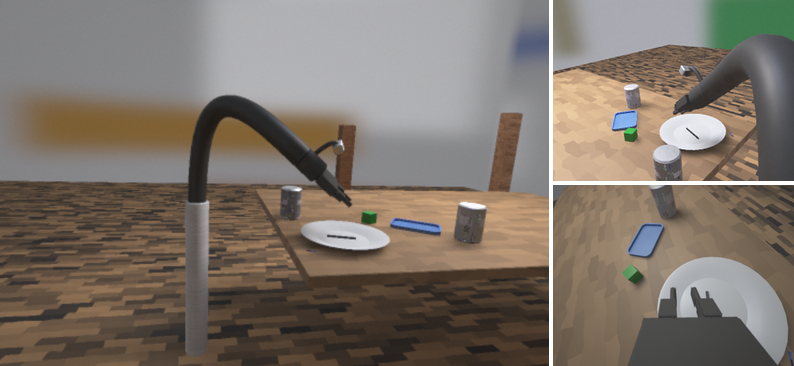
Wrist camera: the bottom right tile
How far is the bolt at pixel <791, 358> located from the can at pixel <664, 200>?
Close to 48.8 centimeters.
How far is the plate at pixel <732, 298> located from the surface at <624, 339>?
Close to 28.1 centimeters.
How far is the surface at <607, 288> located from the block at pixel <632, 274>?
Close to 12.4 centimeters.
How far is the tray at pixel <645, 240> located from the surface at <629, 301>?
Close to 22.6 centimeters.
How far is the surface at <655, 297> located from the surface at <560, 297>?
Close to 37.6 centimeters.
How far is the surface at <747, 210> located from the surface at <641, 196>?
Close to 120.5 centimeters.
